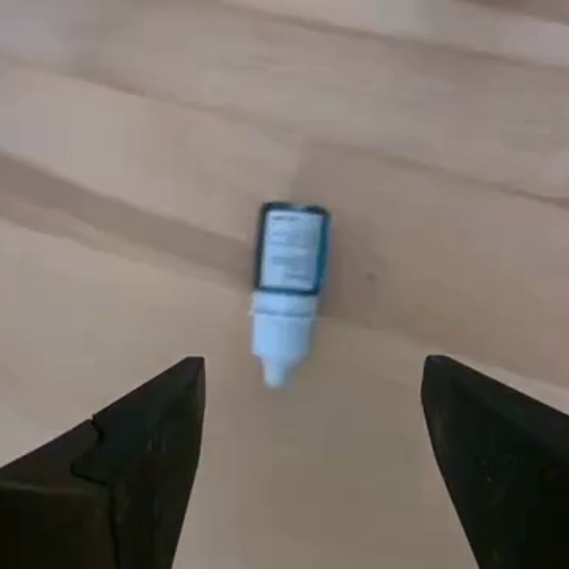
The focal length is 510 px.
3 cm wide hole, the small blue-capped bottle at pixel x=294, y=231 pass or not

Yes

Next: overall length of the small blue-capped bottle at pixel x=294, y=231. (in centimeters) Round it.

5 cm

